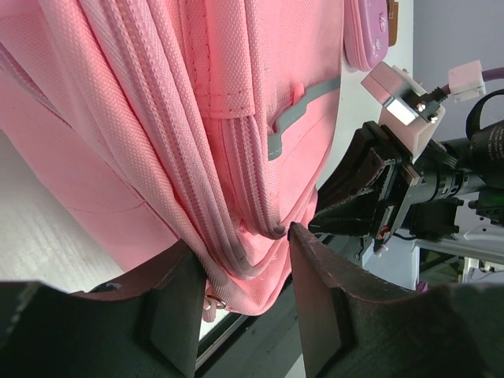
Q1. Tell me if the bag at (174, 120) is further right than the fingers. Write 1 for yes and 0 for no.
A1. 0

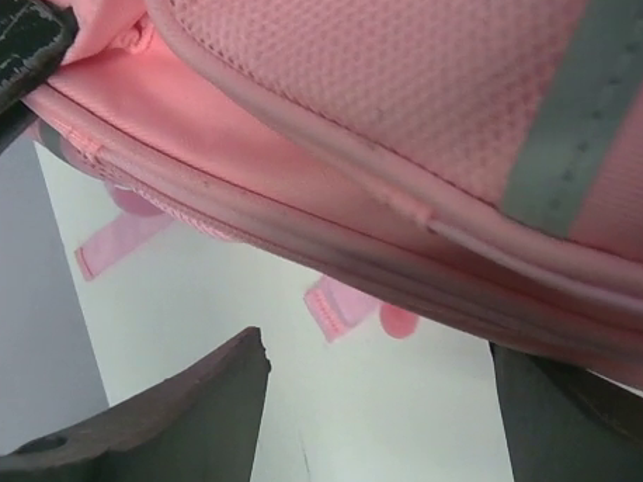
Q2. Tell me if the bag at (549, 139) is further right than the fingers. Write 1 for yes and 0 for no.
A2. 1

